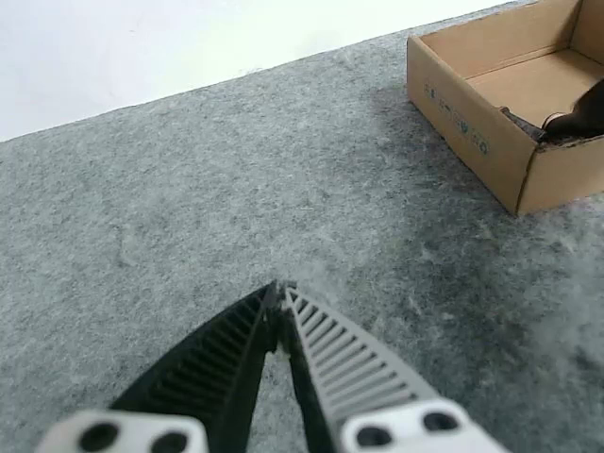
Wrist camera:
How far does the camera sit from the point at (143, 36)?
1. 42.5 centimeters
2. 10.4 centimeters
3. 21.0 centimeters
1.
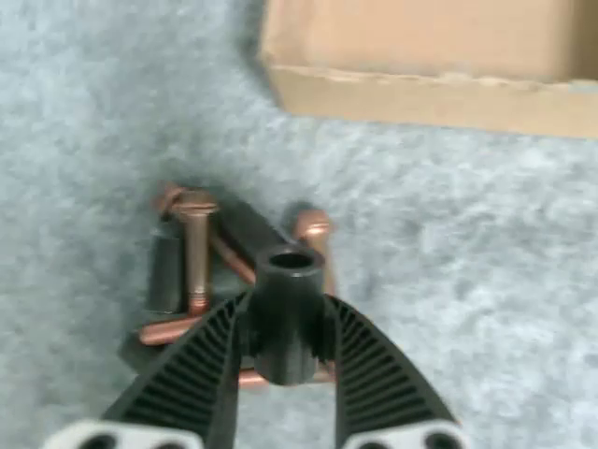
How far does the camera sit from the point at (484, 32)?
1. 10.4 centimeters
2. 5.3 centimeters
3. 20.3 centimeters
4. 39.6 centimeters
3.
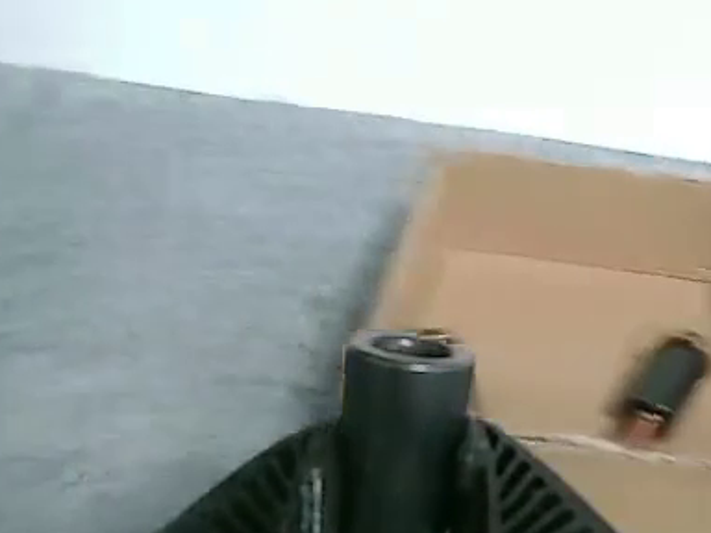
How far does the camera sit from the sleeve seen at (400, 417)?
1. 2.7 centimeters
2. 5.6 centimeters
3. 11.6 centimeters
3.
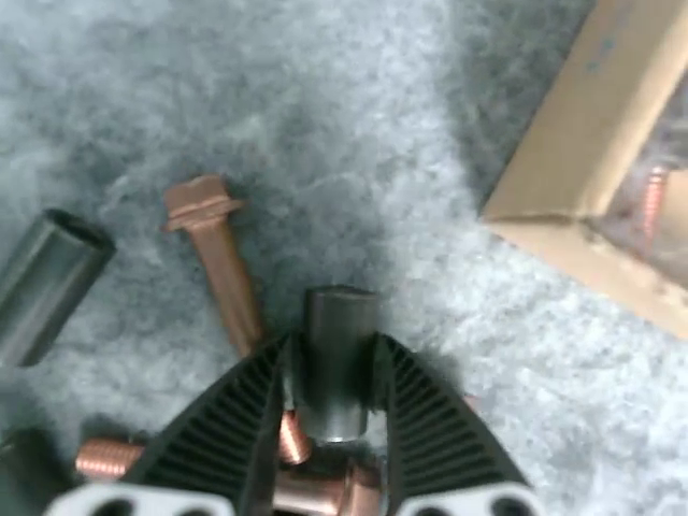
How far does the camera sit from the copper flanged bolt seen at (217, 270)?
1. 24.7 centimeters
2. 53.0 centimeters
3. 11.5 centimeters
3.
